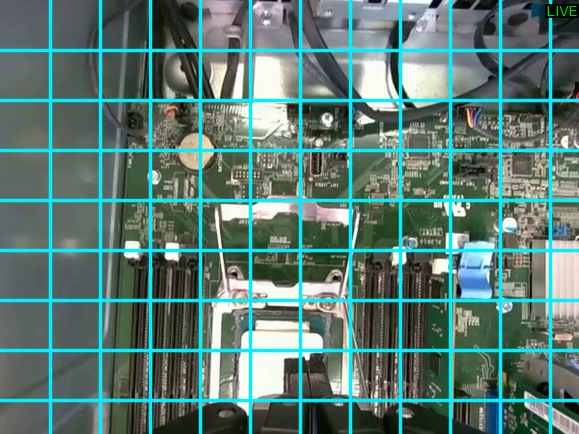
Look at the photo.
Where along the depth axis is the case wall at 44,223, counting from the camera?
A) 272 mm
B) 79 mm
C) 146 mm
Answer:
C)
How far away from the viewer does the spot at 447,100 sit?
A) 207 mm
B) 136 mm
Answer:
A)
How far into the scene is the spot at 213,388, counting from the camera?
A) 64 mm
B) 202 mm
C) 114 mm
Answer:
B)
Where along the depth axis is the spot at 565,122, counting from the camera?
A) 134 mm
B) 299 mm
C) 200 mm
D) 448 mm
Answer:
C)
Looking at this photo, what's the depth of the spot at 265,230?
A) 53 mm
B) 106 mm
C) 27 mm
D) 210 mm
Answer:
D)
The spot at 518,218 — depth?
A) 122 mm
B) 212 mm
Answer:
B)
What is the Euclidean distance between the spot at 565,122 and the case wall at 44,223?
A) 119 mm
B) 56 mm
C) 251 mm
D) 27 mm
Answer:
C)
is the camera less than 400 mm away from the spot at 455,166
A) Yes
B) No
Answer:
A)
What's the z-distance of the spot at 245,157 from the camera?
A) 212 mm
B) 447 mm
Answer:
A)
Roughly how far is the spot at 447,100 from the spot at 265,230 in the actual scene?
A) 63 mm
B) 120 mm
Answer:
B)
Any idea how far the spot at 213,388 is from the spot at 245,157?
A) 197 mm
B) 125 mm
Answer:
B)
